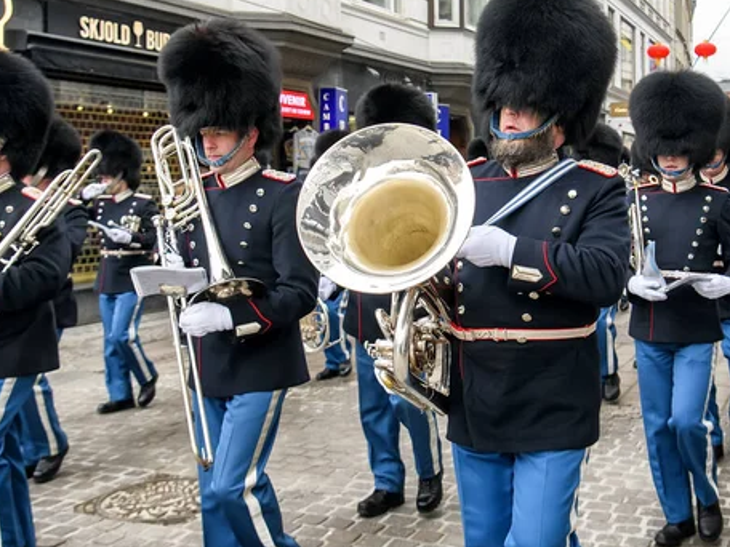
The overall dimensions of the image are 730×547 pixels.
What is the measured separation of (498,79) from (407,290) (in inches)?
38.4

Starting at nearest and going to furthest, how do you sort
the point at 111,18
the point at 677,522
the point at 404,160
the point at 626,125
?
the point at 404,160, the point at 677,522, the point at 111,18, the point at 626,125

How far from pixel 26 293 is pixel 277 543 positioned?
1597mm

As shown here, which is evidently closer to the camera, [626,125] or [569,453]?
[569,453]

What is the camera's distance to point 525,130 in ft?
11.1

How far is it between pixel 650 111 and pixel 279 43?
10.4 m

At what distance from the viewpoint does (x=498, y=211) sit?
3382mm

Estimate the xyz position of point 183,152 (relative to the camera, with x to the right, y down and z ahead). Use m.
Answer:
(-0.82, -0.54, 4.42)

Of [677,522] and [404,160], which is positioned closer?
[404,160]

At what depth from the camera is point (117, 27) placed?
42.4ft

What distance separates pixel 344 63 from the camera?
1818 centimetres

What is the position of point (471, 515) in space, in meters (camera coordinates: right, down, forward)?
(0.36, 0.83, 3.36)

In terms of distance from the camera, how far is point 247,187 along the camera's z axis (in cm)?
424

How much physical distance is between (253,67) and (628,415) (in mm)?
4603

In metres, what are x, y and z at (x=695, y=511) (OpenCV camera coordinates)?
(1.79, 1.29, 5.31)

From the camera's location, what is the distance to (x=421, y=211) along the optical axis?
10.2 feet

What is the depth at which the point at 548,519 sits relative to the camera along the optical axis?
315 cm

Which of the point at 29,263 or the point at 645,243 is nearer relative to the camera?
the point at 29,263

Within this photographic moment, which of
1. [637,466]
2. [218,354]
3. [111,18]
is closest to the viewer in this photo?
[218,354]

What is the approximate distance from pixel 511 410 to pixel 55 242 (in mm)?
2557

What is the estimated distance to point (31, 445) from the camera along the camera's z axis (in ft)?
20.3

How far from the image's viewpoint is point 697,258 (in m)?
5.26

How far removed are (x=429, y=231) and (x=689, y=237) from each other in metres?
2.67
